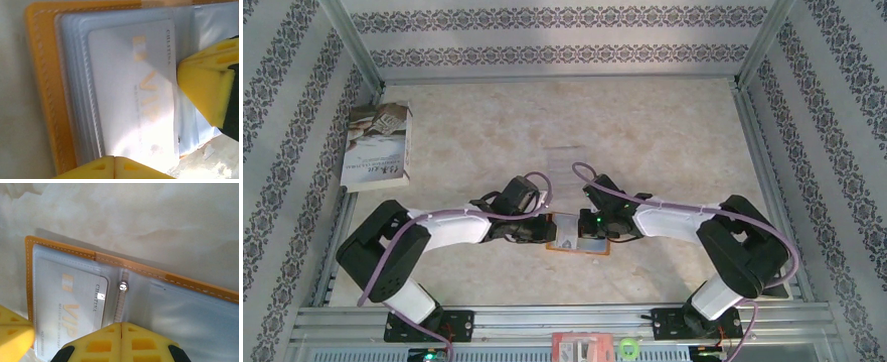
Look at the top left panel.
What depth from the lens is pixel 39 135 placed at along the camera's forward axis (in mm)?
88

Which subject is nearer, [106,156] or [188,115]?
[106,156]

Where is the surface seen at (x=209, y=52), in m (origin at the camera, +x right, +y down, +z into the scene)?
(0.052, -0.022, 0.124)

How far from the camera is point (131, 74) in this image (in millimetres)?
97

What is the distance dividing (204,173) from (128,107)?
0.405ft

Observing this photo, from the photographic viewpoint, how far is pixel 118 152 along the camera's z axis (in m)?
0.10

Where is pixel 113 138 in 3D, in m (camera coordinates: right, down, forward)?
(-0.003, 0.022, 0.094)

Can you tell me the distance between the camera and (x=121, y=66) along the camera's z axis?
93 millimetres

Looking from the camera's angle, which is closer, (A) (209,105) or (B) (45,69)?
(B) (45,69)

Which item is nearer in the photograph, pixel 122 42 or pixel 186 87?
pixel 122 42

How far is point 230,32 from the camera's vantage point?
0.498 ft

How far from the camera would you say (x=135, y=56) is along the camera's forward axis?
97mm

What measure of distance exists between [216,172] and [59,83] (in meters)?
0.17

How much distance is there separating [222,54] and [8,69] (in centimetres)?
10.1

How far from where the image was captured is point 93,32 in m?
0.08

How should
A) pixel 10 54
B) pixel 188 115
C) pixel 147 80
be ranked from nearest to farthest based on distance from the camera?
1. pixel 10 54
2. pixel 147 80
3. pixel 188 115

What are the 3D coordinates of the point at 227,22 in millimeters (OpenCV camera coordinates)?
(74, -46, 147)

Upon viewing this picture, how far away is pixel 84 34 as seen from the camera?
0.08 metres

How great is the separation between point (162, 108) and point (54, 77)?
0.195ft

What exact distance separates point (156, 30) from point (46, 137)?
7.0 cm

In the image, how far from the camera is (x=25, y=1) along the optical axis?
3.04 inches

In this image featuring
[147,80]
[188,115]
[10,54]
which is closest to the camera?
[10,54]

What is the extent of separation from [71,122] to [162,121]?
0.162ft
